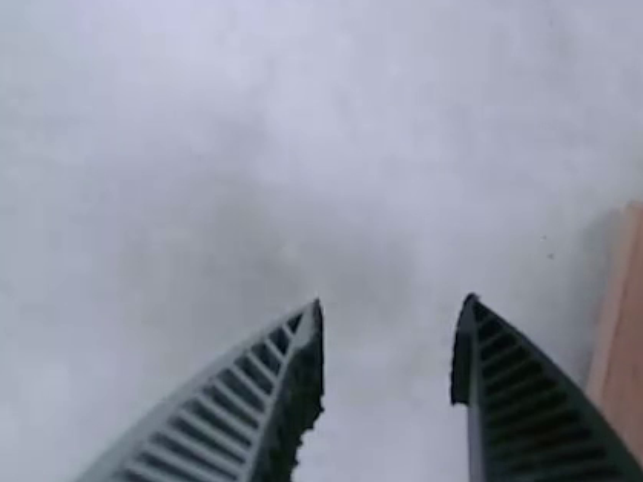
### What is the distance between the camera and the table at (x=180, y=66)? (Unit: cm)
I'd estimate 13.7 centimetres.

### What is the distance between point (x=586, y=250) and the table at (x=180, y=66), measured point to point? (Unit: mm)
Close to 88 millimetres.

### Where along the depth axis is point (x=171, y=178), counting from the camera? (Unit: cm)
Depth: 14.1 centimetres.

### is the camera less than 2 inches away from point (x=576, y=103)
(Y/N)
N

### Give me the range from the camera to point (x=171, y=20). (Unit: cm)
Depth: 13.6 centimetres.

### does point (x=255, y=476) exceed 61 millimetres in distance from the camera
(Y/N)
Y

